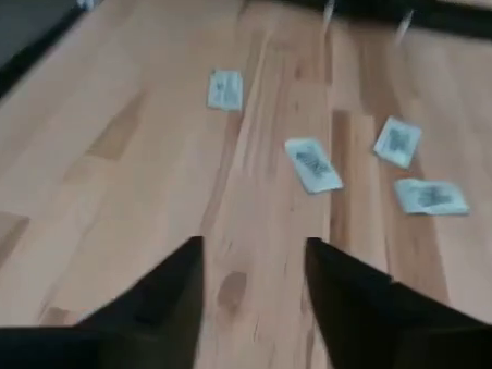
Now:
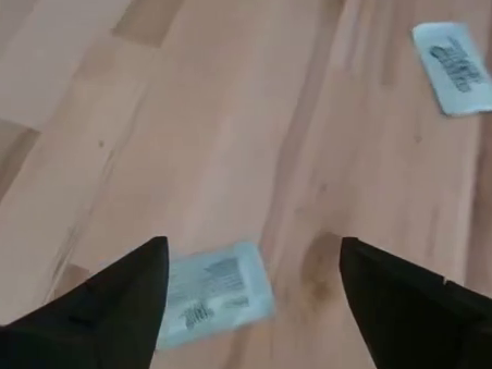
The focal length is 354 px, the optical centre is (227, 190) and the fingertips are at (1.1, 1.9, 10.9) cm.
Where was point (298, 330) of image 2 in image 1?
[218, 337]
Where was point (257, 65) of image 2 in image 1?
[184, 170]
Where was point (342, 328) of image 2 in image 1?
[249, 335]
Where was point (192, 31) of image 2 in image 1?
[141, 150]
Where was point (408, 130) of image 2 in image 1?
[285, 204]
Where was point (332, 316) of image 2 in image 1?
[240, 327]
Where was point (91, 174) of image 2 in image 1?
[68, 246]
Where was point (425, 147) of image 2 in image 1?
[296, 214]
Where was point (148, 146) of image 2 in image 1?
[110, 225]
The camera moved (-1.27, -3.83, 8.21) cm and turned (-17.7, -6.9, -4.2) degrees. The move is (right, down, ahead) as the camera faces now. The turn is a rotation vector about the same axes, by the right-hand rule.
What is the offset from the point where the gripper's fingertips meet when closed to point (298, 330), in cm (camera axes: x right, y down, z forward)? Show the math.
Same point in image 1: (218, 337)
Lens distortion: small
With the camera's turn undone = (218, 337) rotated by (17.7, 6.9, 4.2) degrees = (254, 221)
Disparity in y = 221 − 330 = -109 px
Pixels from centre = 221 − 190 = 31 px
Depth = (focal length × move down − pixels from centre × move ahead) ÷ disparity = (354 × (-3.83) − 31 × 8.21) ÷ (-109) = (-1355.82 − 254.51) ÷ (-109) = -1610.33 ÷ (-109) = 14.8 cm
Right of the camera = (x − centre x) × depth ÷ focal length = (298 − 227) × 14.8 ÷ 354 = 3.0 cm
Down from the camera = (y − centre y) × depth ÷ focal length = (330 − 190) × 14.8 ÷ 354 = 5.9 cm
Offset = (right, down, depth) − fingertips = (3.0, 5.9, 14.8) − (1.1, 1.9, 10.9) = (1.9, 4.0, 3.9) cm
Between the fingers? no
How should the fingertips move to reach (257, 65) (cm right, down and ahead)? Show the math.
Same point in image 1: (184, 170)
Lens distortion: small
With the camera's turn undone = (184, 170) rotated by (17.7, 6.9, 4.2) degrees = (232, 53)
Disparity in x = 232 − 257 = -25 px
Pixels from centre = 232 − 227 = 5 px
Depth = (focal length × move right − pixels from centre × move ahead) ÷ disparity = (354 × (-1.27) − 5 × 8.21) ÷ (-25) = (-449.58 − 41.05) ÷ (-25) = -490.63 ÷ (-25) = 19.6 cm
Right of the camera = (x − centre x) × depth ÷ focal length = (257 − 227) × 19.6 ÷ 354 = 1.7 cm
Down from the camera = (y − centre y) × depth ÷ focal length = (65 − 190) × 19.6 ÷ 354 = -6.9 cm
Offset = (right, down, depth) − fingertips = (1.7, -6.9, 19.6) − (1.1, 1.9, 10.9) = (0.6, -8.8, 8.7) cm
Between the fingers? no
